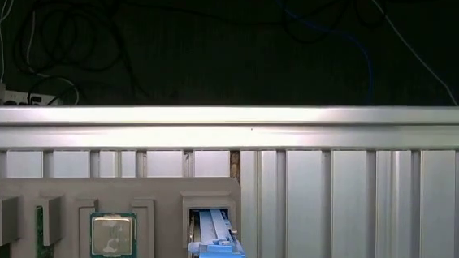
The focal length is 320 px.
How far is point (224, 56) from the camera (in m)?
1.094
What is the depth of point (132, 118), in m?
0.274
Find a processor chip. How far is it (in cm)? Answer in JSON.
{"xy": [113, 230], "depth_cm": 25.4}
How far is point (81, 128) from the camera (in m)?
0.274
